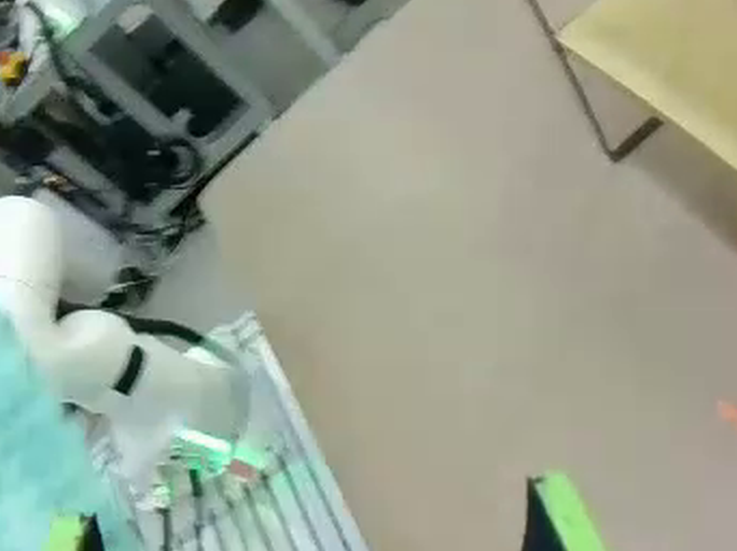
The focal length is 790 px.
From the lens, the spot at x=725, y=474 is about 498 millimetres away.
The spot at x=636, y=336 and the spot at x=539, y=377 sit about 89 millimetres from each other.
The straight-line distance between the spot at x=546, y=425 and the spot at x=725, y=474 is 158 millimetres.
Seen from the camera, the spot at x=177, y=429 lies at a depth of 899 millimetres.
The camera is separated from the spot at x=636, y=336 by 605 millimetres.
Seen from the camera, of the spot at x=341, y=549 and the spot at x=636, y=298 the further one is the spot at x=341, y=549.
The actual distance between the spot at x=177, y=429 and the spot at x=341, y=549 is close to 240 millimetres.
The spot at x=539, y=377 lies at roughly 644 millimetres from the camera.
